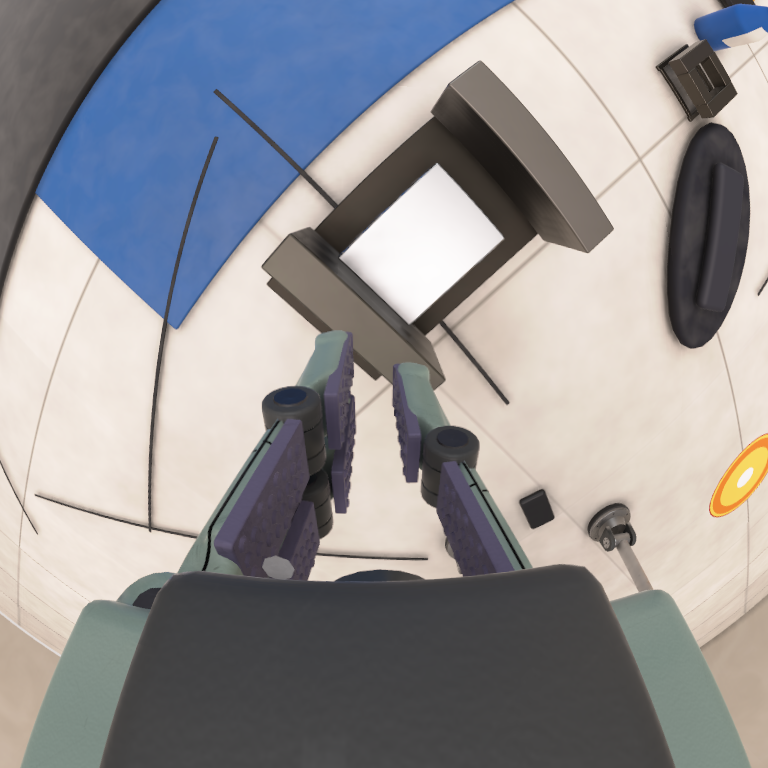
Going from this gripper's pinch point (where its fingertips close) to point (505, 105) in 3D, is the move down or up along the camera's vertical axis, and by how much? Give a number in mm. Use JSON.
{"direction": "up", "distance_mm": 208}

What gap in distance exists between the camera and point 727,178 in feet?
0.999

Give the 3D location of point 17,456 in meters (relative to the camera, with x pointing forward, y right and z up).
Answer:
(0.549, -0.812, -0.161)

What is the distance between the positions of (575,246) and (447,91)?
6.33 inches

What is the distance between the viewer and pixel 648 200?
0.381 m

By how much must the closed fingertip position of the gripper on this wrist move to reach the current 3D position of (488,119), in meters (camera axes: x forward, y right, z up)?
(0.084, 0.078, 0.196)

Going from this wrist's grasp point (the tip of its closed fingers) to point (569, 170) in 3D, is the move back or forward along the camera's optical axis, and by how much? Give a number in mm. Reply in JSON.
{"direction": "forward", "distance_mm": 100}

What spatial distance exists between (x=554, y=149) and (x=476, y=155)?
0.088 m

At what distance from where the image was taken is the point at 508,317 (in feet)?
1.498

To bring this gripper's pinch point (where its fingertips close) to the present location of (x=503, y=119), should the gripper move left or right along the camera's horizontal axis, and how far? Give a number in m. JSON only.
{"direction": "right", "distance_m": 0.089}

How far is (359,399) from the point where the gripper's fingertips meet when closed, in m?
0.372

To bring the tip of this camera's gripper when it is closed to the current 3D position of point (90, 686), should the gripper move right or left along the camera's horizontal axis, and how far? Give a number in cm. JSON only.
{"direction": "left", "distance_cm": 3.0}

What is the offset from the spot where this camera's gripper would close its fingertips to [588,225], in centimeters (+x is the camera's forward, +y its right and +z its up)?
(11.9, 16.5, 13.3)

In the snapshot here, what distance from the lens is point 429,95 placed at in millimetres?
334

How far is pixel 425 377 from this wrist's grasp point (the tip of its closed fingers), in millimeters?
21

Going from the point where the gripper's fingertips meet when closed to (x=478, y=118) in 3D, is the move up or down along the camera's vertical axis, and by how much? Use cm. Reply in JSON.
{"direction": "up", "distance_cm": 19.9}

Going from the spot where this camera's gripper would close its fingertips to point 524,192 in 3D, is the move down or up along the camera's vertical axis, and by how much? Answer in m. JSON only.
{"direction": "up", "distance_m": 0.169}

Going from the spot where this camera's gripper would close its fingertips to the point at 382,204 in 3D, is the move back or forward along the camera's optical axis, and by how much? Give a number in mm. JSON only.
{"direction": "forward", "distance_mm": 204}

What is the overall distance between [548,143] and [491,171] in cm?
8.2

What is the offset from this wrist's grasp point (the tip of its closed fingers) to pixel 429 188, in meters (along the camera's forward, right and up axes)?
(0.154, 0.042, 0.171)
